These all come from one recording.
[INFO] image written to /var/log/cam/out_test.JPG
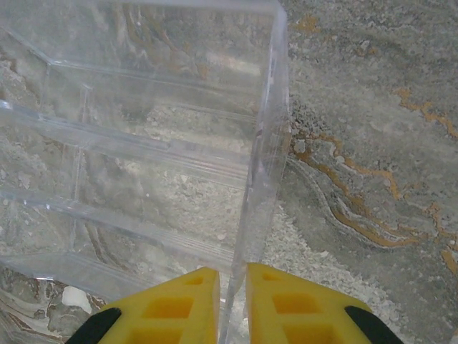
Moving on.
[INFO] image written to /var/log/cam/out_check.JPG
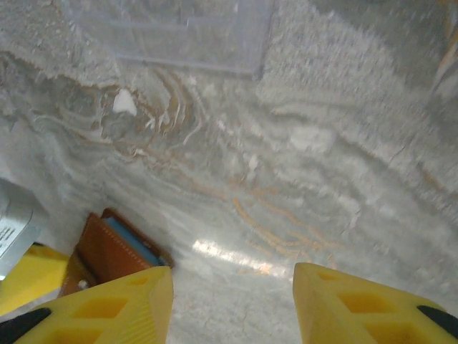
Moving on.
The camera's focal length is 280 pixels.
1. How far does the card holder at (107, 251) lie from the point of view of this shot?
8.1 inches.
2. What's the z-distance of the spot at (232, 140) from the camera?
6.9 inches.
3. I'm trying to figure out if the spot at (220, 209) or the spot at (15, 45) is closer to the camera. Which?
The spot at (220, 209).
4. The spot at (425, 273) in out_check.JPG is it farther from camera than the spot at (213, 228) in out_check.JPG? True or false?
False.
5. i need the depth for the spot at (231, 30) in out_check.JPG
6.5 inches.
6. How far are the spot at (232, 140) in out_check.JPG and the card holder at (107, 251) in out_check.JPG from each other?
4.9 inches.
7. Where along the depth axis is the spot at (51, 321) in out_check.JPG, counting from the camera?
2.4 inches.
